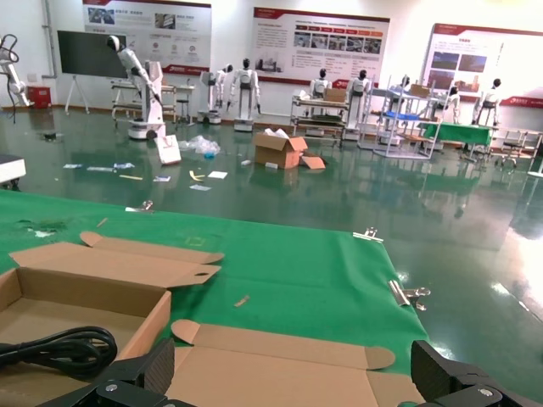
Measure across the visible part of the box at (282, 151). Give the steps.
Physical span ~ 60.3 cm
Opposite edges: (255, 148), (300, 153)
Span in pixels = sqrt((300 - 255)**2 + (153 - 148)**2) = 45 px
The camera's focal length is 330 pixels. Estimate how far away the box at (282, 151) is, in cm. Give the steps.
Depth = focal length * physical span / span in pixels = 330 * 60.3 / 45 = 442.2 cm
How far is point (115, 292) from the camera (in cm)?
47.8
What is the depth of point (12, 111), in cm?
580.8
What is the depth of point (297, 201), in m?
3.360
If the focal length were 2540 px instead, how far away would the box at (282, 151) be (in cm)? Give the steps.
Depth = focal length * physical span / span in pixels = 2540 * 60.3 / 45 = 3403.6 cm
